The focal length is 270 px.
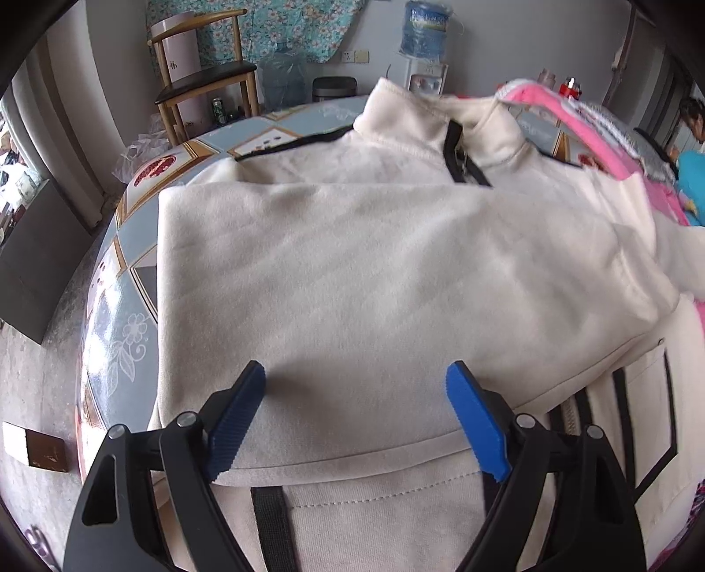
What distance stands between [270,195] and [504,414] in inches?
7.01

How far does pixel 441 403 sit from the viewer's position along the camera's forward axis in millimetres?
110

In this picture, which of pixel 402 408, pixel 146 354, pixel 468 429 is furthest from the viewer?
pixel 146 354

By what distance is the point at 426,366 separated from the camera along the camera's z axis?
11.9 centimetres

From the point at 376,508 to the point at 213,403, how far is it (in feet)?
0.274

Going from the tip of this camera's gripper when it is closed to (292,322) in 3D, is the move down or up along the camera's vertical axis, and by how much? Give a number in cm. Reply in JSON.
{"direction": "up", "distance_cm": 2.2}

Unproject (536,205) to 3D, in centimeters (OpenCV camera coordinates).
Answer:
(16.1, -8.0, 18.8)

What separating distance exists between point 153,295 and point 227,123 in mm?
1612

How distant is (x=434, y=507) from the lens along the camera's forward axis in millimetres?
92

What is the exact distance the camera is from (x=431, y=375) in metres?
0.117

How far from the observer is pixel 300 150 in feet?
0.718

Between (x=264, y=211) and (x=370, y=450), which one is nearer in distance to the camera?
(x=370, y=450)

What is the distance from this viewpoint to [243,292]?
13.4 centimetres

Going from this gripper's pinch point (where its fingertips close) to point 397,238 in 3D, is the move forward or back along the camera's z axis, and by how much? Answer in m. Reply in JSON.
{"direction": "forward", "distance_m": 0.031}

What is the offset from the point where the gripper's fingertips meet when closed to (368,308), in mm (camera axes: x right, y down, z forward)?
(8, -29, 4)

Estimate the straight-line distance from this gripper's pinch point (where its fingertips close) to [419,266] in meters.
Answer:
0.067

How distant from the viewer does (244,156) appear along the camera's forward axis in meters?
0.207

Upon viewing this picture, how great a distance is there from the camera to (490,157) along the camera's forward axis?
0.741 ft

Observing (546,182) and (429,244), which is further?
(546,182)

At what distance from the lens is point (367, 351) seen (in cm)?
12.2

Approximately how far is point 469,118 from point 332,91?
1.207 meters

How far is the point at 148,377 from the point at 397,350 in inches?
5.64

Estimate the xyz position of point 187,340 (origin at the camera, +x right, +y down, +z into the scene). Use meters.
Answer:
(-0.081, 0.022, 0.113)

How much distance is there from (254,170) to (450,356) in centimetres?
20.2

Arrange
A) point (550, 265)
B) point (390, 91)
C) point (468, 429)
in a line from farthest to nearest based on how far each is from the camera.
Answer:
point (390, 91), point (550, 265), point (468, 429)

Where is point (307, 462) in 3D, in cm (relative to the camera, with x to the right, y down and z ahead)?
(-1.9, 7.0, 9.7)
